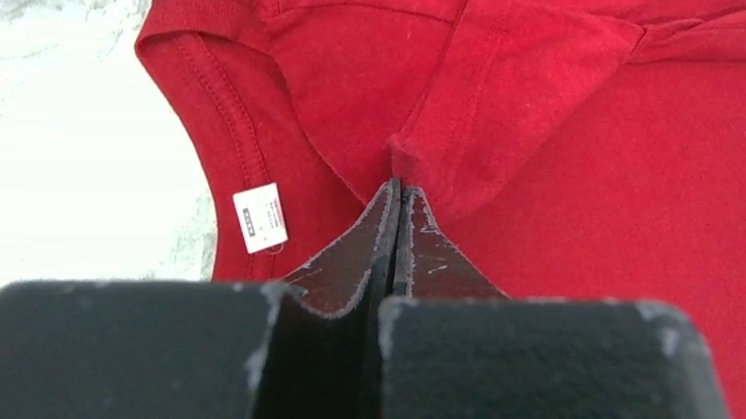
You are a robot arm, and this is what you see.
Direction check: does moving the white tag @ (259, 206) to the t-shirt @ (618, 112) mean going left or right in the image?
A: right
B: left
=> A
For the white tag @ (259, 206) to reach the t-shirt @ (618, 112), which vertical direction in the image does it need to move?
A: up
B: down
=> A
Does the white tag @ (259, 206) measure wider than 3 cm?
A: Yes
B: No
=> B
